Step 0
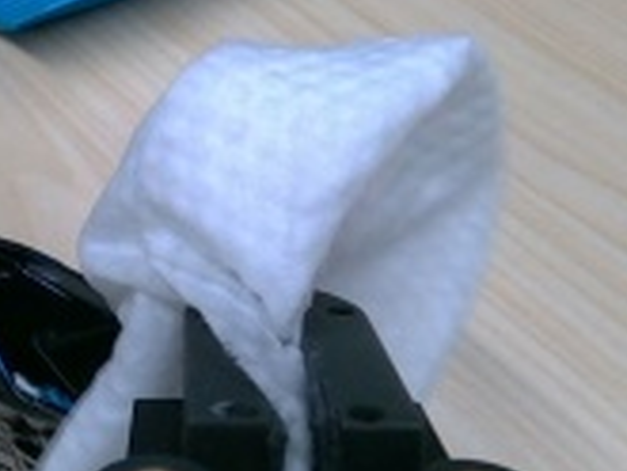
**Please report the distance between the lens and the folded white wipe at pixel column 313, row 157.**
about 0.098 metres

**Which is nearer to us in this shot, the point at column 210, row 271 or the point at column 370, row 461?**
the point at column 370, row 461

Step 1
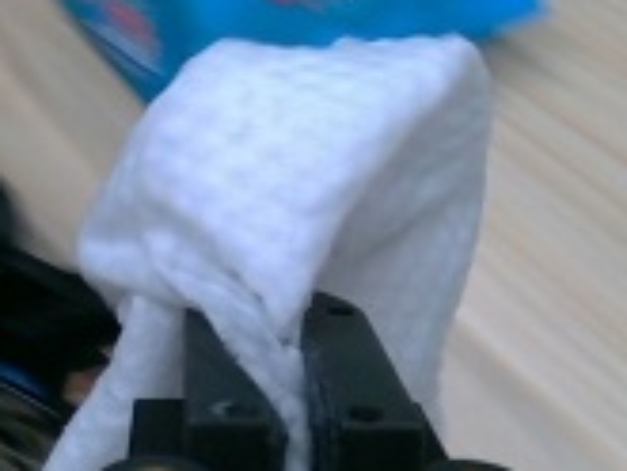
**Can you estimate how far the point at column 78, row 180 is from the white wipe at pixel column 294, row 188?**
about 0.150 metres

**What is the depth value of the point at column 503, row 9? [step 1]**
about 0.256 metres

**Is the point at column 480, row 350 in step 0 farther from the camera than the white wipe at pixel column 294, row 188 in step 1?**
yep

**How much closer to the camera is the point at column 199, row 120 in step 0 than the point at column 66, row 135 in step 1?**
0.142 metres

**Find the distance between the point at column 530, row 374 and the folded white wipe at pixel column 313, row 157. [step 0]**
about 0.123 metres

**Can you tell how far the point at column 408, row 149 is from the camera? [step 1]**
about 0.110 metres

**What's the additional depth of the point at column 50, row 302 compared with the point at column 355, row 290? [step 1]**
about 0.041 metres

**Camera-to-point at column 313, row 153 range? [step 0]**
about 0.098 metres

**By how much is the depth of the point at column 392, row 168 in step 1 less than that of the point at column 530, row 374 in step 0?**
0.094 metres

